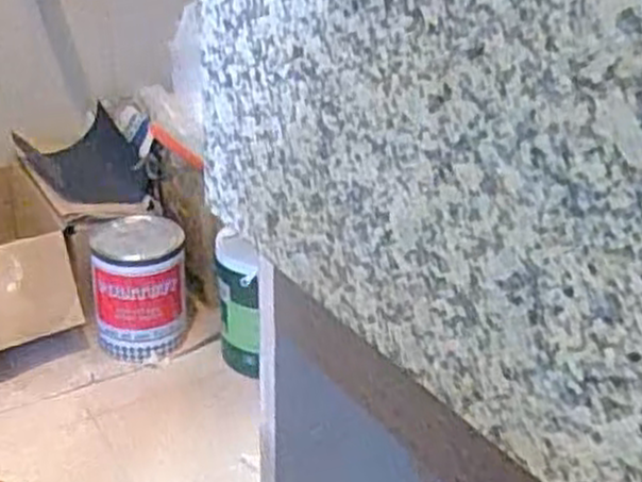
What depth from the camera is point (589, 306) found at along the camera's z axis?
0.279 m

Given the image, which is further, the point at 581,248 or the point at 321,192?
the point at 321,192

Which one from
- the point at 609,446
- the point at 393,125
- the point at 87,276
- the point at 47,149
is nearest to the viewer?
the point at 609,446

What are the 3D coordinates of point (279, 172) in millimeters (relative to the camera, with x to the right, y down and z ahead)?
(-22, -35, 426)

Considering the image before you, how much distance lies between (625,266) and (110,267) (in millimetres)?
1283

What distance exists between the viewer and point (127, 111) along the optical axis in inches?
66.46

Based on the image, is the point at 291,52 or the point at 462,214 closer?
the point at 462,214

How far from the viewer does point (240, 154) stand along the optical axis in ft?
1.482

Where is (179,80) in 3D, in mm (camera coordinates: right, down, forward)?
(-304, -344, 1760)

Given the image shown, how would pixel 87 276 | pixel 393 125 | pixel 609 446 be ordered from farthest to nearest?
pixel 87 276 > pixel 393 125 > pixel 609 446

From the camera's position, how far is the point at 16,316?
4.573 feet

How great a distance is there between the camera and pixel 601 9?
0.244 m

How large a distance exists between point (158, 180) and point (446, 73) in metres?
1.300

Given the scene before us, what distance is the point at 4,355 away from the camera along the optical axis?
1.464m

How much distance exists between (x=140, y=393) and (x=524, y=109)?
131.3cm

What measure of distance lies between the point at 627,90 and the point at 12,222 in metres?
1.605

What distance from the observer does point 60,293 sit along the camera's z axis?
1482mm

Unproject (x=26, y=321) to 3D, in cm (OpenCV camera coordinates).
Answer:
(-50.7, 14.0, 140.9)

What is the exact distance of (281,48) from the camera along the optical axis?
39.1 cm

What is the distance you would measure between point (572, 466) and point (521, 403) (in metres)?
0.026

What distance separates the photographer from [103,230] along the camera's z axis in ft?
4.972

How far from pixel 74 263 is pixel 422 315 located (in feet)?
4.049

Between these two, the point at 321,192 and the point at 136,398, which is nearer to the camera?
the point at 321,192
